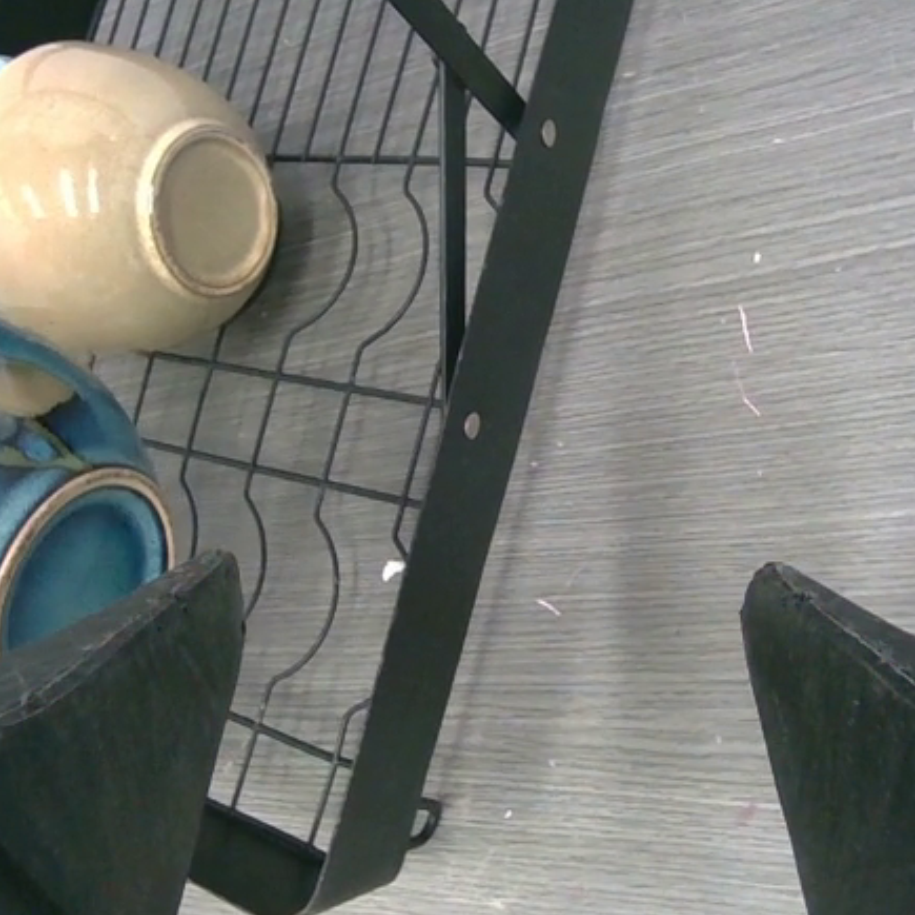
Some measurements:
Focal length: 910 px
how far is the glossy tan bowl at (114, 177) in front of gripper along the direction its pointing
17.8 cm.
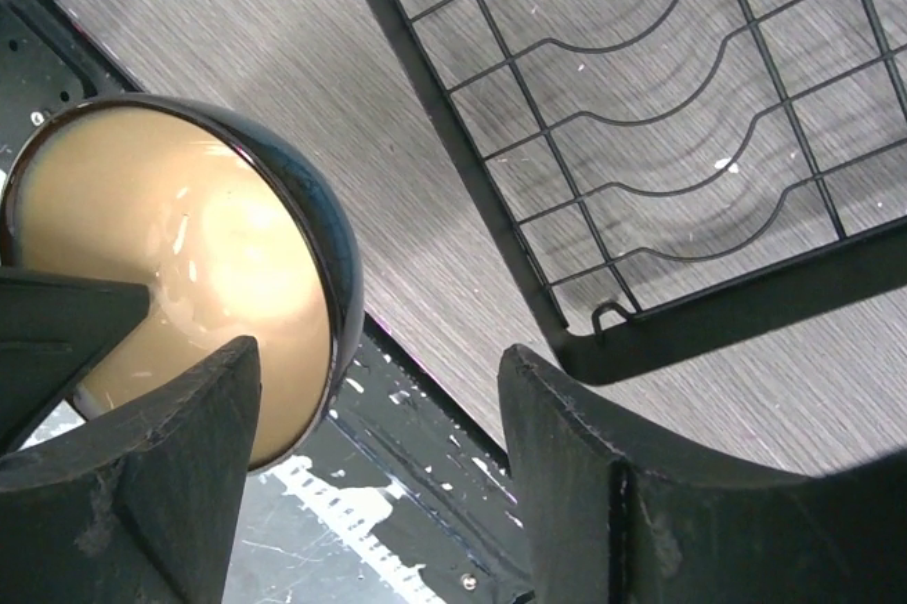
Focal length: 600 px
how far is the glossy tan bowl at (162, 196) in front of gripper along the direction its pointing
7.6 cm.
